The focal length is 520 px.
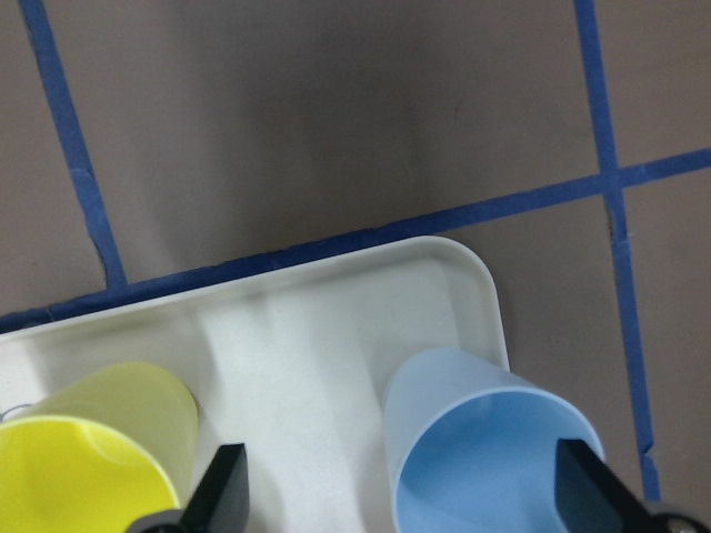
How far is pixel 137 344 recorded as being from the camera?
0.225 metres

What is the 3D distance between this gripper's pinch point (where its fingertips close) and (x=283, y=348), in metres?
0.090

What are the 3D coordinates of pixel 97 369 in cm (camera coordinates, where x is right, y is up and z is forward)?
(-11.4, -4.4, 22.4)

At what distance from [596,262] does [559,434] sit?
0.287 feet

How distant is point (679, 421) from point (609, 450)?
41 mm

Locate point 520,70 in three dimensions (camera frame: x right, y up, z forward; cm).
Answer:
(7.3, 8.9, 23.1)

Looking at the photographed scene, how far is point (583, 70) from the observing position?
235 mm

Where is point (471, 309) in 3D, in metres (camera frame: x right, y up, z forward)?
(0.053, -0.019, 0.242)

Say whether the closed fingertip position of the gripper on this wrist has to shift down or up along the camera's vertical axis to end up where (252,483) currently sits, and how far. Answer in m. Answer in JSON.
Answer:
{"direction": "down", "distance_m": 0.044}

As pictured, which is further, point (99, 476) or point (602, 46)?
point (602, 46)

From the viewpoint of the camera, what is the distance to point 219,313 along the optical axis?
228 mm

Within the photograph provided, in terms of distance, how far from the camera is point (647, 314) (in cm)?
25.9

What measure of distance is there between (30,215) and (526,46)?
0.225m

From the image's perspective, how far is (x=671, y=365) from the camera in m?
0.265

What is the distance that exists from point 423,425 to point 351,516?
102 mm

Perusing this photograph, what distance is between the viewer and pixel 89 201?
216 millimetres

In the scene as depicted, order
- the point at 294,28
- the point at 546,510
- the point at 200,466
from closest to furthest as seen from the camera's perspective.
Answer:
the point at 546,510, the point at 294,28, the point at 200,466

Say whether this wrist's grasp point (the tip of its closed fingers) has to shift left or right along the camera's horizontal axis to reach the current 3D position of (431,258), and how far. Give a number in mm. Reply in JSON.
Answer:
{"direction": "right", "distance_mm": 21}

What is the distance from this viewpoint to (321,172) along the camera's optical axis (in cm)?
22.7

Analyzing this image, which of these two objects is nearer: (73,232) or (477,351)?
(73,232)

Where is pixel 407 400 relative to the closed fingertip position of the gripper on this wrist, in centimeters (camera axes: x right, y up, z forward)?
(0.7, 0.4, 4.8)

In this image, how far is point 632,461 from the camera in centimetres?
27.1

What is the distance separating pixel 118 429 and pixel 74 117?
0.424 feet

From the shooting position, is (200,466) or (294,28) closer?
(294,28)

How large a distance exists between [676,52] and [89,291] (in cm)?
28.7

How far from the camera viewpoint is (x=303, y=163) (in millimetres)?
225

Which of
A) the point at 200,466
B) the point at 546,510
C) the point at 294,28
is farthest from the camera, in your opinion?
the point at 200,466
